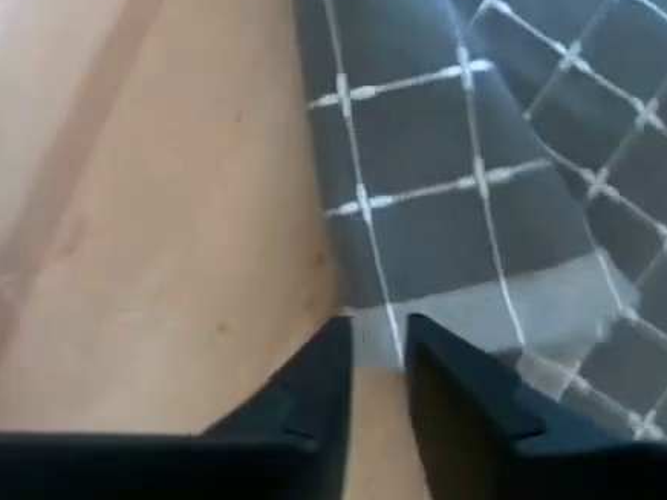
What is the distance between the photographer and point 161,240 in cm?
17.1

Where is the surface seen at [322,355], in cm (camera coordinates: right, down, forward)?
(-0.2, 1.8, 8.3)

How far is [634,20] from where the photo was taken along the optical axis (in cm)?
18.1

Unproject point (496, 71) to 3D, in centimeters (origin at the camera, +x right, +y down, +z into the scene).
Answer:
(5.6, -6.1, 17.1)

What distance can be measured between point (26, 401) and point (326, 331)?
13.6 cm

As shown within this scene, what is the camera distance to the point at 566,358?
0.182 m

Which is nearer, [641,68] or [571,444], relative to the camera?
[571,444]

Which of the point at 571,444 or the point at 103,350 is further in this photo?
the point at 103,350

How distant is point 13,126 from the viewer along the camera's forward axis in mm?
164

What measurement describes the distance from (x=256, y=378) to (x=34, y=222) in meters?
0.094

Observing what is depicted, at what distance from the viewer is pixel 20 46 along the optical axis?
0.163 m

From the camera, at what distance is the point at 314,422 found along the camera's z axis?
62mm

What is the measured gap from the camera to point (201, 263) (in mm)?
173

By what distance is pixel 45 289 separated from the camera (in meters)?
0.168

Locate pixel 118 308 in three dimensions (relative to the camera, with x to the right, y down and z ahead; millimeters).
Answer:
(-76, 20, 171)

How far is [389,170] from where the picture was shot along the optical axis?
0.161 meters

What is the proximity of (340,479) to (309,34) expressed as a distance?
0.141 m

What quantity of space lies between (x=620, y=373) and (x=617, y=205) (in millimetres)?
63

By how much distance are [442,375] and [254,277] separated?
0.358 feet

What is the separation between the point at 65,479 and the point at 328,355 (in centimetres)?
5.2

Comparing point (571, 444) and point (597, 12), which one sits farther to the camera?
point (597, 12)
